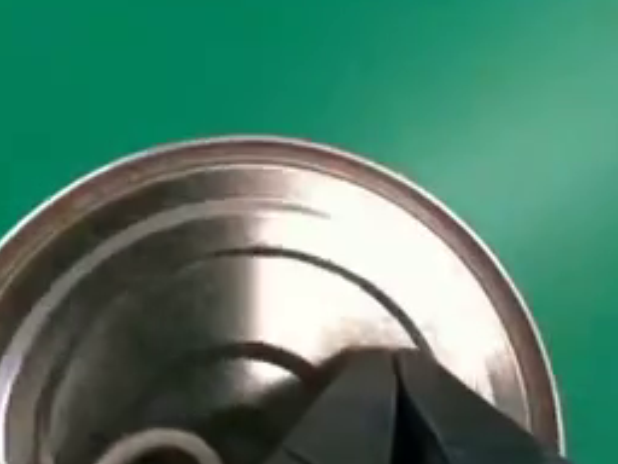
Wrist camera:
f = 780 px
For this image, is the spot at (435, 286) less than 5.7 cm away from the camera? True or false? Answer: False
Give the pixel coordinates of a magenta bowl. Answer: No magenta bowl visible
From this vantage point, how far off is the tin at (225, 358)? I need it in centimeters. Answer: 10.6 cm
